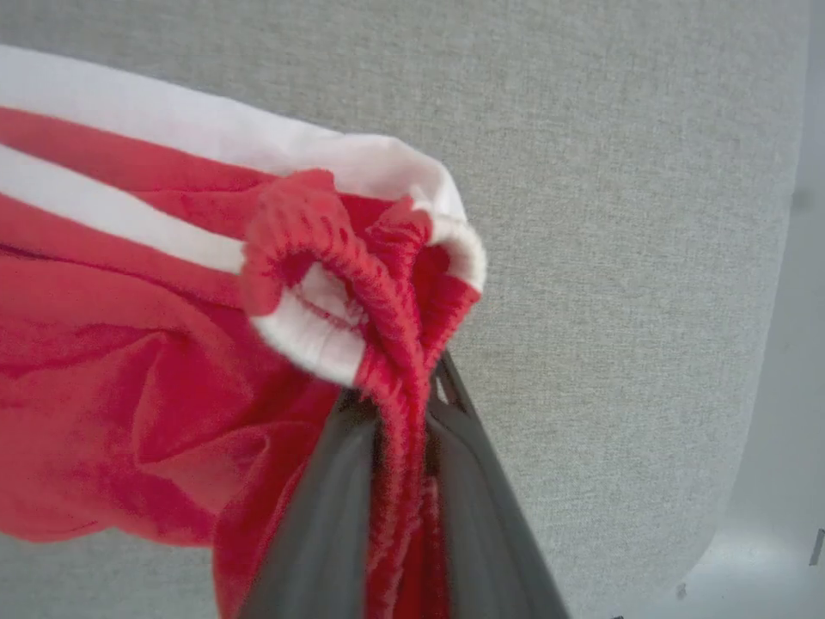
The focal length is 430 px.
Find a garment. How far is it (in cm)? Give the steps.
Pixel: (98, 355)
Endpoints: (82, 534), (173, 87)
Apparent size = sqrt((173 - 82)^2 + (534 - 87)^2) = 456 px
Actual size ≈ 15.2 cm
Distance = focal length * actual size / apparent size = 430 * 15.2 / 456 = 14.3 cm
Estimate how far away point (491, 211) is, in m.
0.16
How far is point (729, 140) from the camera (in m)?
0.18
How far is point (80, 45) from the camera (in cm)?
12.3
